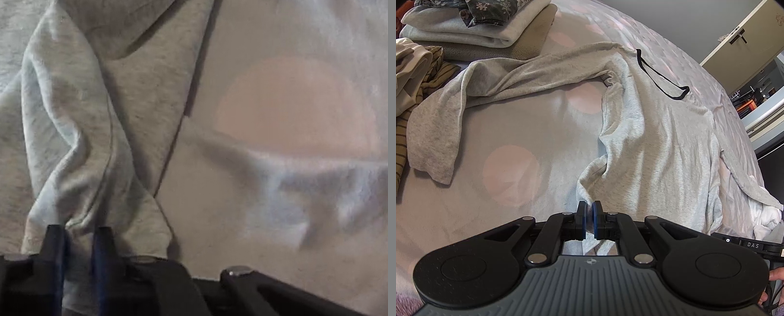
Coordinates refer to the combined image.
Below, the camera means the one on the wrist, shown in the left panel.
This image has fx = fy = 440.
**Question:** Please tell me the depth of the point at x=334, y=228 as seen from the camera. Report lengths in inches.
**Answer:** 6.5 inches

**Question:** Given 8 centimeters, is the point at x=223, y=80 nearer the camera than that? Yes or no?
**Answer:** no

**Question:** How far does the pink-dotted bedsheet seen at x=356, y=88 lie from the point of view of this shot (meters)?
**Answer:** 0.180 meters

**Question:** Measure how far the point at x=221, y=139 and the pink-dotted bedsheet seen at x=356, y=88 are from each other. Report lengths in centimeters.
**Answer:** 6.3 centimeters

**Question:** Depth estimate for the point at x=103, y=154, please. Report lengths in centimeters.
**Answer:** 14.1 centimeters

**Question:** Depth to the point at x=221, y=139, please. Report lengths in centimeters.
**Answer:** 18.1 centimeters

